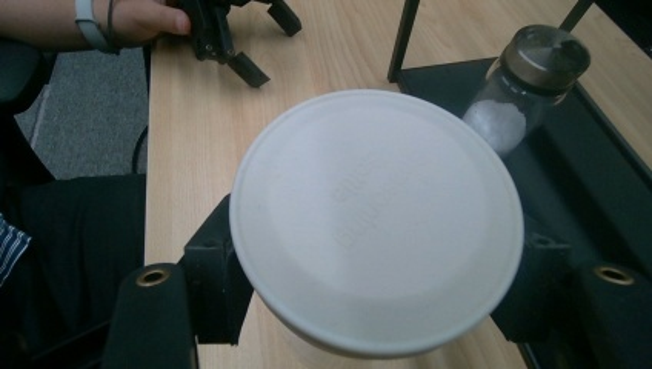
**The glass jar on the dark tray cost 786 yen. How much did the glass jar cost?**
The glass jar cost 786 yen.

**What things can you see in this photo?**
I can see a round white lid held between black gripper jaws, a glass jar with white contents, a dark tray, a wooden table, and a person's hand by another black gripper.

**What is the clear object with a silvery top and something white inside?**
It is a small glass jar or shaker with a metal cap.

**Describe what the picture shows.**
A black gripper holds a round, pale-topped object over a light wooden table, with a glass jar on a dark tray to the right and a person's hand at the upper left.

**Say the depth of pixel 528,139. [meters]**
0.320 metres

**How much distance separates the camera from the metal cap located at 546,57 in meters?**
0.223 metres

